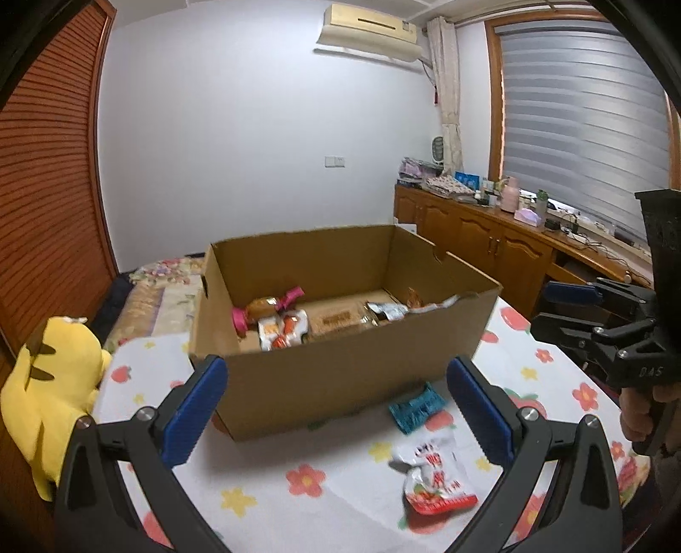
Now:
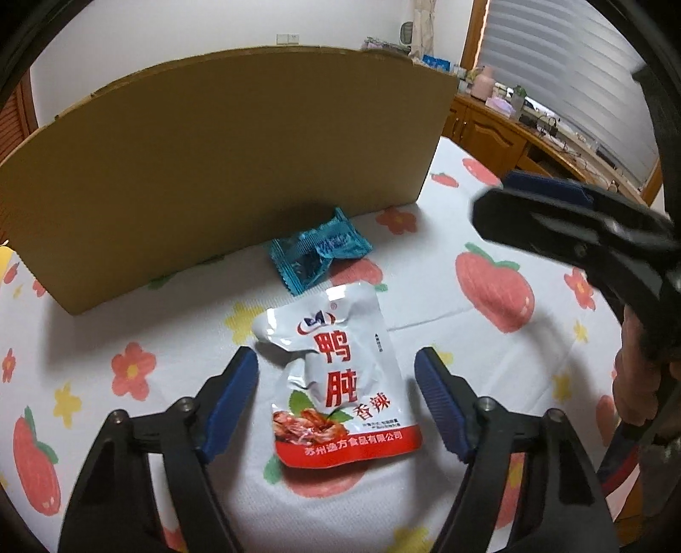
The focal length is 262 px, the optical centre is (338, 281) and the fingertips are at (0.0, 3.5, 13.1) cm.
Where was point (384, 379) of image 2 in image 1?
[457, 474]
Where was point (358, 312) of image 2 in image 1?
[444, 442]
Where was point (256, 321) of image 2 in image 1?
[392, 451]
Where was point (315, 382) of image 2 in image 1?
[427, 477]
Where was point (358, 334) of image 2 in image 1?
[444, 454]
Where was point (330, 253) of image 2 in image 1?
[426, 411]
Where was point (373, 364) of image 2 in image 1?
[452, 467]
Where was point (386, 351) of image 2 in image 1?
[458, 460]
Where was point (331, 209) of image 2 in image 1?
[423, 382]
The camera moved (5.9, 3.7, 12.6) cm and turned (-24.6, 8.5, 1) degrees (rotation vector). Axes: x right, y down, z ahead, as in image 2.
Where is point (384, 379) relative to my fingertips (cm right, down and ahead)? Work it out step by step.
Match in image 1: (457, 474)
Lens distortion: too large to triangulate
Depth ≈ 12.1 cm
Right of the camera ≈ 2.3 cm
Down from the camera ≈ 4.8 cm
Offset = (right, down, depth) − fingertips = (2.3, 4.8, 12.1) − (0.0, 3.5, 13.1) = (2.3, 1.3, -1.0) cm
Is that point where the fingertips would close? maybe
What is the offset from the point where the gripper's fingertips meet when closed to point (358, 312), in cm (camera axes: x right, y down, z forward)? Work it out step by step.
Match in image 1: (444, 442)
Lens distortion: too large to triangulate
Depth ≈ 13.5 cm
Right of the camera = (x − centre x) × depth ÷ focal length = (358 − 338) × 13.5 ÷ 262 = 1.0 cm
Down from the camera = (y − centre y) × depth ÷ focal length = (312 − 281) × 13.5 ÷ 262 = 1.6 cm
Offset = (right, down, depth) − fingertips = (1.0, 1.6, 13.5) − (0.0, 3.5, 13.1) = (1.0, -1.9, 0.4) cm
Is that point where the fingertips would close? maybe
